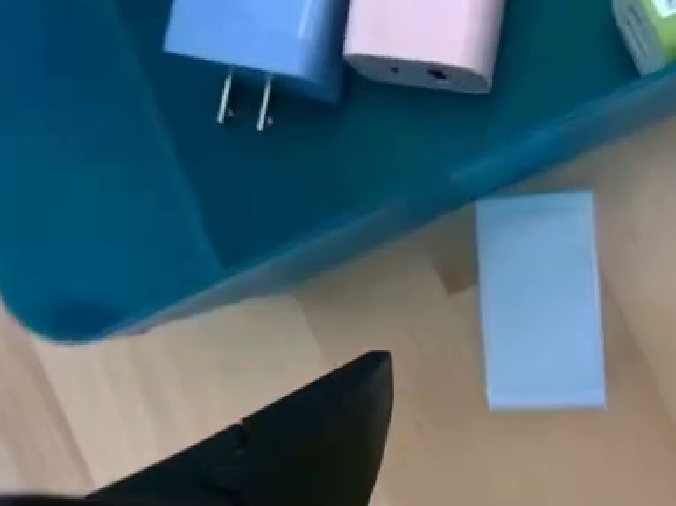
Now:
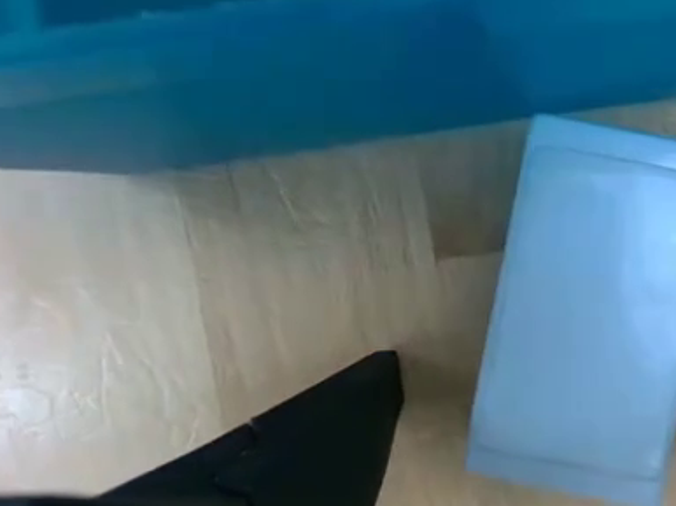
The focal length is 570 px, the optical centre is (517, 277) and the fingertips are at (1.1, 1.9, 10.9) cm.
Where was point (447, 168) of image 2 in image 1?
[441, 242]
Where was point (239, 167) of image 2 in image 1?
[327, 273]
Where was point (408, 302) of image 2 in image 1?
[439, 324]
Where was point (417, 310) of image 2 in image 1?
[446, 328]
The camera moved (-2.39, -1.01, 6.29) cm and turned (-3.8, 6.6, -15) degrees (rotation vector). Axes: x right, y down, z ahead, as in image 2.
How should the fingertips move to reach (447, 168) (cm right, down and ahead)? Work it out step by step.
In image 1: (441, 242)
Lens distortion: small
Corrected for the turn = (441, 242) rotated by (3.8, -6.6, 15) degrees = (390, 175)
Disparity in x = 390 - 447 = -57 px
Pixels from centre = 390 - 517 = -127 px
Depth = (focal length * move right - pixels from centre * move ahead) / disparity = (570 * (-2.39) - (-127) * 6.29) / (-57) = (-1362.3 - (-798.83)) / (-57) = -563.47 / (-57) = 9.9 cm
Right of the camera = (x - centre x) * depth / focal length = (447 - 517) * 9.9 / 570 = -1.2 cm
Down from the camera = (y - centre y) * depth / focal length = (168 - 277) * 9.9 / 570 = -1.9 cm
Offset = (right, down, depth) - fingertips = (-1.2, -1.9, 9.9) - (1.1, 1.9, 10.9) = (-2.3, -3.8, -1.0) cm
Between the fingers? no
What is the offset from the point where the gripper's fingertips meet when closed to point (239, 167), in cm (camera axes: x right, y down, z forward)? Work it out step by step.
In image 1: (327, 273)
Lens distortion: small
Corrected for the turn = (327, 273) rotated by (3.8, -6.6, 15) degrees = (263, 174)
Disparity in x = 263 - 239 = 24 px
Pixels from centre = 263 - 517 = -254 px
Depth = (focal length * move right - pixels from centre * move ahead) / disparity = (570 * (-2.39) - (-254) * 6.29) / 24 = (-1362.3 - (-1597.66)) / 24 = 235.36 / 24 = 9.8 cm
Right of the camera = (x - centre x) * depth / focal length = (239 - 517) * 9.8 / 570 = -4.8 cm
Down from the camera = (y - centre y) * depth / focal length = (167 - 277) * 9.8 / 570 = -1.9 cm
Offset = (right, down, depth) - fingertips = (-4.8, -1.9, 9.8) - (1.1, 1.9, 10.9) = (-5.9, -3.8, -1.1) cm
Between the fingers? no
